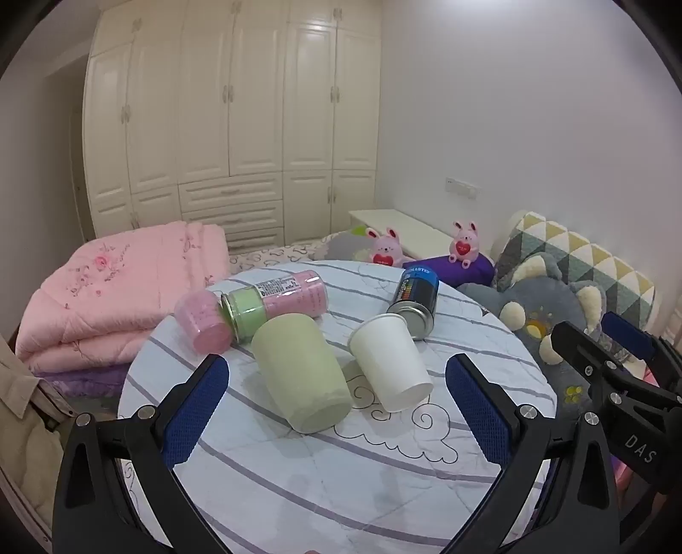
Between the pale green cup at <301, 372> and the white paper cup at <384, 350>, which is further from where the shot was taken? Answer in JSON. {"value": "white paper cup"}
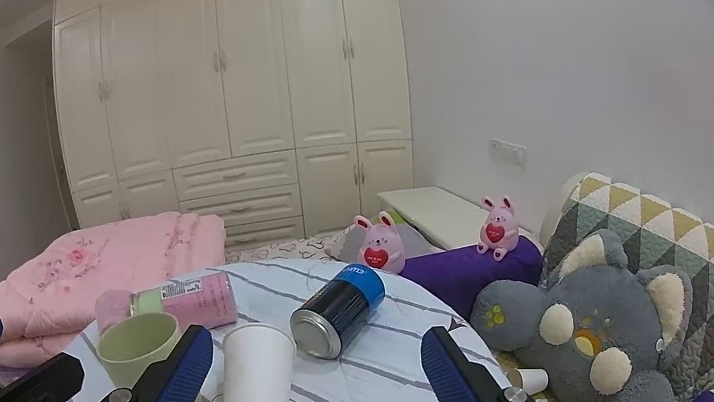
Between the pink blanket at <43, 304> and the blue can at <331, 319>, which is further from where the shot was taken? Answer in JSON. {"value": "pink blanket"}
